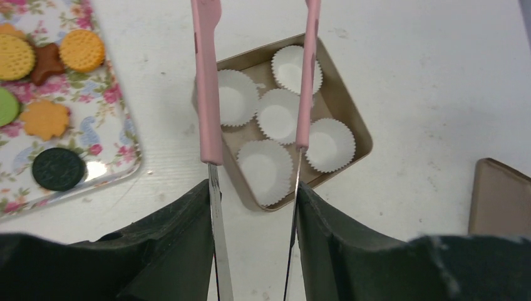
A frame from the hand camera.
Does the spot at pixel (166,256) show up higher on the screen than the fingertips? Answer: No.
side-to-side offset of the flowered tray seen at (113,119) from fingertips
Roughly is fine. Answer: From here, 17 cm to the left.
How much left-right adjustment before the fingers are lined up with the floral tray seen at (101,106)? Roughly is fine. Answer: My estimate is 19 cm to the left.
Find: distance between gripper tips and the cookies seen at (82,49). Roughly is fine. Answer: The gap is 29 cm.
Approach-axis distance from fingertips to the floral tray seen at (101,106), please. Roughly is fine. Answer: Estimated 16 cm.
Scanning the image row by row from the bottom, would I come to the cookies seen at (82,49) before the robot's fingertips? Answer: No.
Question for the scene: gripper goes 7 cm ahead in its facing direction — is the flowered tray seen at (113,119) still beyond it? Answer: yes
